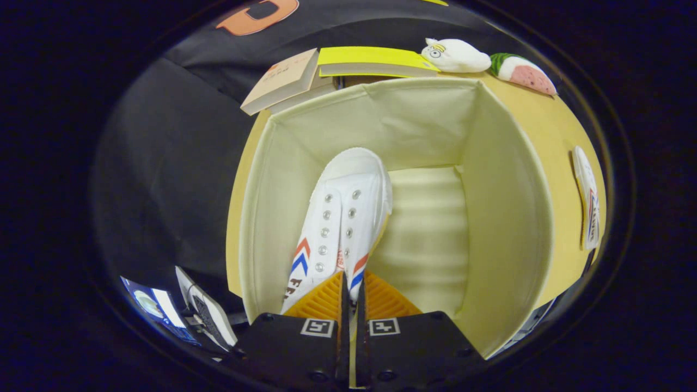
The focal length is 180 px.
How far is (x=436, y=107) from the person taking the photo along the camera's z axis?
0.377 ft

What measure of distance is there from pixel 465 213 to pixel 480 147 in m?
0.107

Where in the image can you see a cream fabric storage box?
[506,218]

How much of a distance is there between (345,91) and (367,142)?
73mm

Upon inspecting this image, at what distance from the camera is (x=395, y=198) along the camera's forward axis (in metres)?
0.240

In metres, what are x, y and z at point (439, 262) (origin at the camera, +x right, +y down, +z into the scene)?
(0.109, 0.090, 0.190)

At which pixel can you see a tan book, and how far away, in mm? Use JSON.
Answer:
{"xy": [283, 82], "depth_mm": 235}

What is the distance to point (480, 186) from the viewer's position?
0.144 meters

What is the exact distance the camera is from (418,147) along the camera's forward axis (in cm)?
17.8

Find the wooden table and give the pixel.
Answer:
[550, 136]

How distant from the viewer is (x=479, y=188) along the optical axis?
0.147 m

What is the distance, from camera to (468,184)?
182 millimetres

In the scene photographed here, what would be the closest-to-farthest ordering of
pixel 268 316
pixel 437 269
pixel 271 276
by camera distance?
pixel 268 316 → pixel 271 276 → pixel 437 269

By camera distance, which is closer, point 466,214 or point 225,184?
point 466,214

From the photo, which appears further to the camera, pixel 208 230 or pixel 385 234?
pixel 208 230

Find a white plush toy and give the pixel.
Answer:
[457,55]

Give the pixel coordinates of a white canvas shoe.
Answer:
(343, 218)

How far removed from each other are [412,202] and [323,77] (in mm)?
316

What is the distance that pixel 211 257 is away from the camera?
513mm

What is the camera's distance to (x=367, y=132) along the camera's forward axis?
155 millimetres

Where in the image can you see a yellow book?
[370, 60]

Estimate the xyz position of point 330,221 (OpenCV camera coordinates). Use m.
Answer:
(-0.019, 0.020, 0.146)

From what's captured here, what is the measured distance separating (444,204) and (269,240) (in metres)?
0.209
